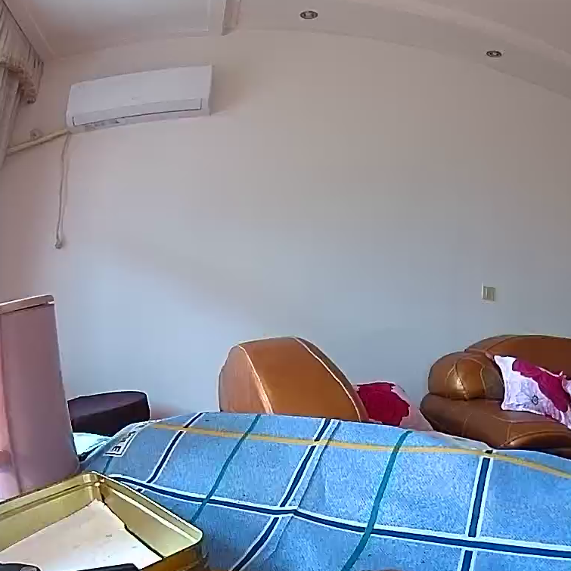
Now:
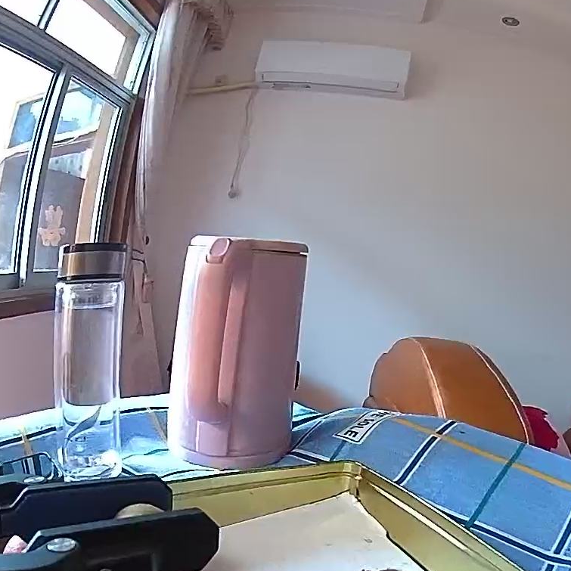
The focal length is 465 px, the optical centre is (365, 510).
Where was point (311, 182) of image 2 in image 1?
[131, 216]
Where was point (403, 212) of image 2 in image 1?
[222, 225]
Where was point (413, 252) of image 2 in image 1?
[238, 262]
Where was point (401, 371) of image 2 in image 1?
[236, 379]
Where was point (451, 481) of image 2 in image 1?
[193, 467]
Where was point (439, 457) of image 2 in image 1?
[184, 448]
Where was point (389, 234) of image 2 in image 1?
[212, 249]
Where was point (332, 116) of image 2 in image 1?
[143, 146]
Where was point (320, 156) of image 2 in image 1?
[136, 189]
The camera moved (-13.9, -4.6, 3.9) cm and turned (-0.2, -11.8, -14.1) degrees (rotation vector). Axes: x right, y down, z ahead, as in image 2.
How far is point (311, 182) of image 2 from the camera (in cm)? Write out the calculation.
In image 1: (131, 216)
Lens distortion: too large to triangulate
Estimated depth ≈ 199.2 cm
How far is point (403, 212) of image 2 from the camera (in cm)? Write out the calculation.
In image 1: (222, 225)
Lens distortion: too large to triangulate
Estimated depth ≈ 207.8 cm
